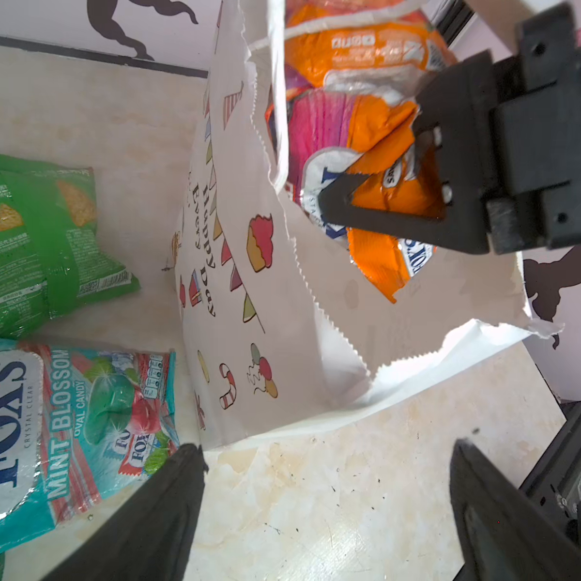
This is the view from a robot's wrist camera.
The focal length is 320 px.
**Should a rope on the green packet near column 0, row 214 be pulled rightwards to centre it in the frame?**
Yes.

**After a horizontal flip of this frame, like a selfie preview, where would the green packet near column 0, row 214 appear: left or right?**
Right.

